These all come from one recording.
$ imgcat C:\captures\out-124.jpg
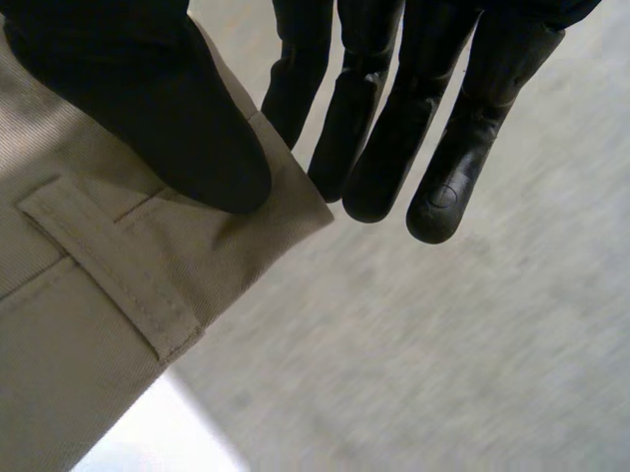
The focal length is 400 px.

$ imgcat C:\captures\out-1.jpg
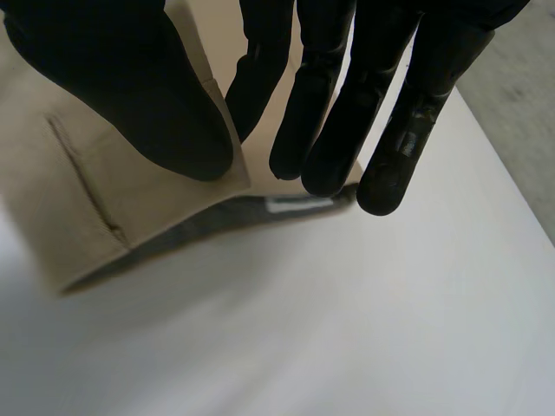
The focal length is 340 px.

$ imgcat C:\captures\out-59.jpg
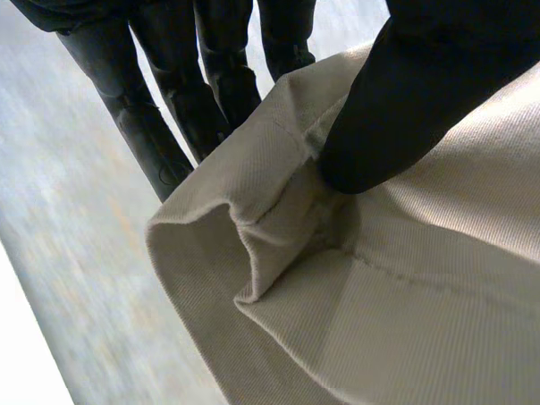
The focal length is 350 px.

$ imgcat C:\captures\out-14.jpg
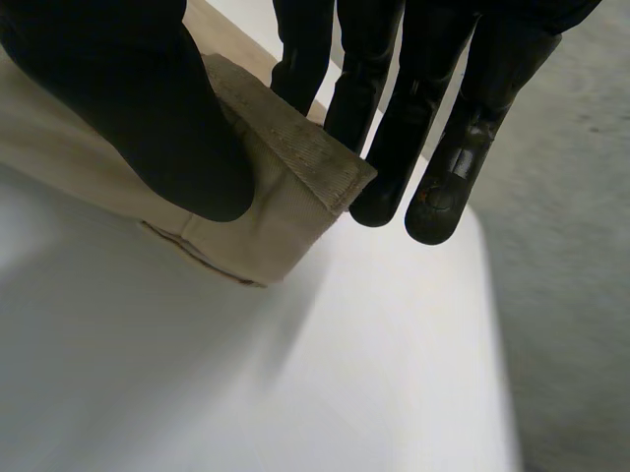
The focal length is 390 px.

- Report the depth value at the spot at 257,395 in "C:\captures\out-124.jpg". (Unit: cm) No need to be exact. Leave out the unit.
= 71
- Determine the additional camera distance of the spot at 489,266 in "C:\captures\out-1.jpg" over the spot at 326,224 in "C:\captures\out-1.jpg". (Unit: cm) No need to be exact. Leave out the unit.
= 14
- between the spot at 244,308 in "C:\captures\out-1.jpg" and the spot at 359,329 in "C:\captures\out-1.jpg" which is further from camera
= spot at 359,329 in "C:\captures\out-1.jpg"
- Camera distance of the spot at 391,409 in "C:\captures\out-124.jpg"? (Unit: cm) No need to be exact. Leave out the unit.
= 67
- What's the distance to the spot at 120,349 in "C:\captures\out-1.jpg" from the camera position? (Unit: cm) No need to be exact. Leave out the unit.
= 19
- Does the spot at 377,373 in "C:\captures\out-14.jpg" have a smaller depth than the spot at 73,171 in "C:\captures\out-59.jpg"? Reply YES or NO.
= YES.
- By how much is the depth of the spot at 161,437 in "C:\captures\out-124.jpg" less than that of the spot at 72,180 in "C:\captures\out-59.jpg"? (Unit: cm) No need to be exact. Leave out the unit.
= 12
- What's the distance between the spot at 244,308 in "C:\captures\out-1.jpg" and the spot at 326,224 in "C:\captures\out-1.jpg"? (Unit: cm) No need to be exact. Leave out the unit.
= 11
